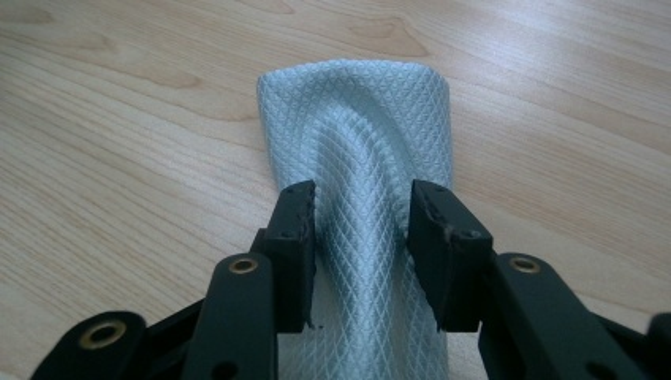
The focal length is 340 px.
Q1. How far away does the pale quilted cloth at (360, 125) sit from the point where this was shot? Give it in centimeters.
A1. 10.3cm

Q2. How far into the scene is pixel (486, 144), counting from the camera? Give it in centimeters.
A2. 13.2cm

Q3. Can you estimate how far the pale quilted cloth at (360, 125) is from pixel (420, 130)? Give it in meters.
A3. 0.018m

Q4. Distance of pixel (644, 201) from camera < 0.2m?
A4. yes

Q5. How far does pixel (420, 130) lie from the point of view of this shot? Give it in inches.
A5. 4.1in

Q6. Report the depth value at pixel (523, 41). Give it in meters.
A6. 0.155m

